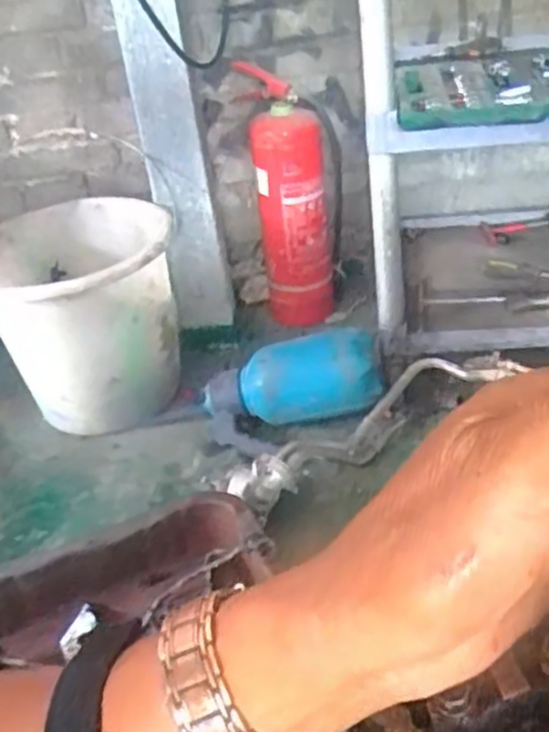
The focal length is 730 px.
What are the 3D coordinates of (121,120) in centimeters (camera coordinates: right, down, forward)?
(-26.4, -42.7, 125.8)

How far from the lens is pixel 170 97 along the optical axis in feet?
3.963

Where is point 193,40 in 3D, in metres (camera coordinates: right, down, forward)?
(-0.136, -0.552, 1.215)

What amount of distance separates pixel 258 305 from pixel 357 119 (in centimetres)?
40.3

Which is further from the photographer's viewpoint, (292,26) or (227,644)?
(292,26)

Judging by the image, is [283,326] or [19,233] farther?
[283,326]

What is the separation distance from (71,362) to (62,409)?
0.306ft

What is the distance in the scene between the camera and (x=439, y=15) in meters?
1.446

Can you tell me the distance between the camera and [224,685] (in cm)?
20.7

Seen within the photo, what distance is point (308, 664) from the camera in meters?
0.201

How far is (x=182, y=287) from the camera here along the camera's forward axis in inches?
52.51

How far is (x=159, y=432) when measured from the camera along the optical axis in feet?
3.923

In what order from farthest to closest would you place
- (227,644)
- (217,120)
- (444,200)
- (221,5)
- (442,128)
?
(217,120), (221,5), (444,200), (442,128), (227,644)

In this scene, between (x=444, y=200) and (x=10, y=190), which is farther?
(x=10, y=190)

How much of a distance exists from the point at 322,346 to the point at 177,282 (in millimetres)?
333

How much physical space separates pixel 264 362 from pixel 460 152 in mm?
443

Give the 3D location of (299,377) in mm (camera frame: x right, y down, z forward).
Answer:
(40, 18, 1150)

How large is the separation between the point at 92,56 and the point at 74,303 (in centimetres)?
44.6

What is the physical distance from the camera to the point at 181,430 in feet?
3.902

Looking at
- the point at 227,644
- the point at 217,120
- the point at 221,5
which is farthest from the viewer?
the point at 217,120

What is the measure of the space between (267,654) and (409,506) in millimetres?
59

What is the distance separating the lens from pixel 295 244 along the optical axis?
132.8 cm

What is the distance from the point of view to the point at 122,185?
1.354m
